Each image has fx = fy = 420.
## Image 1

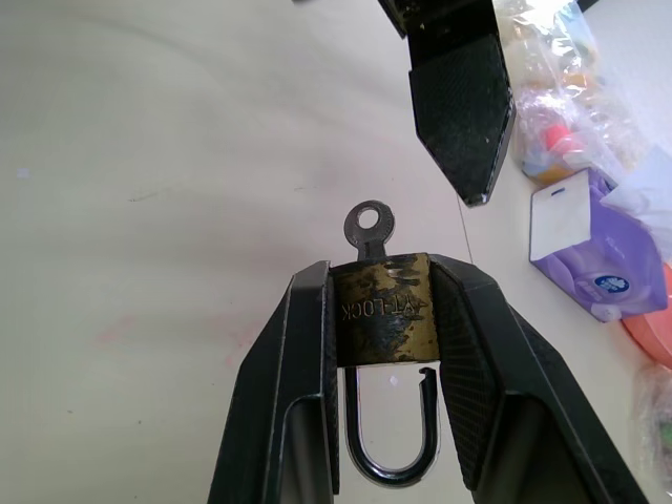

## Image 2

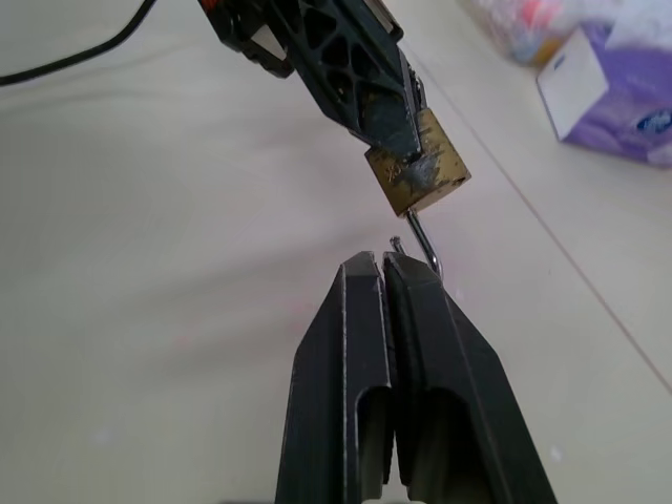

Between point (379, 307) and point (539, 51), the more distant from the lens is point (539, 51).
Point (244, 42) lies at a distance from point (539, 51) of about 14 inches.
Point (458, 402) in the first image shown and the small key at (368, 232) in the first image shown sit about 2 inches from each other.
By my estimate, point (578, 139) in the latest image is 14 inches from the camera.
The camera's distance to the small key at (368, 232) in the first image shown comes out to 4 inches.
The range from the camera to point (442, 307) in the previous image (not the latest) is 3 inches.
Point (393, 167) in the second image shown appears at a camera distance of 5 inches.
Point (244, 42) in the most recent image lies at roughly 6 inches from the camera.
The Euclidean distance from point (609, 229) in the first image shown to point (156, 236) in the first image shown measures 14 inches.
